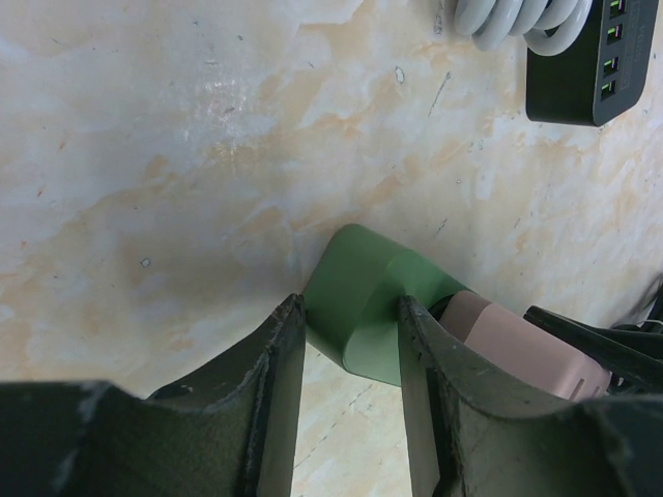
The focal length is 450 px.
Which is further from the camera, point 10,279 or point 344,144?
point 344,144

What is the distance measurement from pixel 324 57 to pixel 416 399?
0.10 metres

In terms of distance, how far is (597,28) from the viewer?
165mm

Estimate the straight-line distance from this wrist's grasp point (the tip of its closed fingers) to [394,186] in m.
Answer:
0.05

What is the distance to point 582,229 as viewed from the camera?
280 mm

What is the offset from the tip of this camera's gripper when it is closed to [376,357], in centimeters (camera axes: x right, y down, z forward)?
(0.9, 1.8, 0.3)

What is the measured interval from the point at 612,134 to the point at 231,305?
25.2cm

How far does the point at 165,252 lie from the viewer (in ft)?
0.41

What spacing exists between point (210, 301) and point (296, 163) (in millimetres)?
50

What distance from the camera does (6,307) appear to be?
0.11 meters

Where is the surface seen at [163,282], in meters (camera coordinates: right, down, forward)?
(-0.047, 0.009, 0.128)

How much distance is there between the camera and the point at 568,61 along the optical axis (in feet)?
0.58

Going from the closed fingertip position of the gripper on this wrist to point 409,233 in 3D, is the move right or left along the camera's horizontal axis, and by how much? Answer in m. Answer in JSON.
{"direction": "right", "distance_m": 0.026}

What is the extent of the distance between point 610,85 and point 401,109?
10.1 centimetres

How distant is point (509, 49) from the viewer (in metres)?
0.18

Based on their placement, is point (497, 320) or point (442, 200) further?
point (442, 200)

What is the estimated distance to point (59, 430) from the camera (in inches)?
1.28

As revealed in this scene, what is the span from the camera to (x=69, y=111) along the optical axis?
0.10 m

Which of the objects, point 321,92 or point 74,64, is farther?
point 321,92

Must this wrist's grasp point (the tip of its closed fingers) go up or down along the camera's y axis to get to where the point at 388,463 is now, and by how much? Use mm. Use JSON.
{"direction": "down", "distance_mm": 93}

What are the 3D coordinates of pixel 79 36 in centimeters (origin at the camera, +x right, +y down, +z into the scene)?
(-5.5, -4.6, 9.9)

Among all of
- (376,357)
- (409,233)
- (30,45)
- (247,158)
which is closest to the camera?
(30,45)

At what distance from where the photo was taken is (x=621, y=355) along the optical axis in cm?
13.4

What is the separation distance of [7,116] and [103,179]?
22mm

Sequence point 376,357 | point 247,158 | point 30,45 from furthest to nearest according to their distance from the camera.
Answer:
point 376,357 → point 247,158 → point 30,45

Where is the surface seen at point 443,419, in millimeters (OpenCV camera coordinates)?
(18, 28, 72)
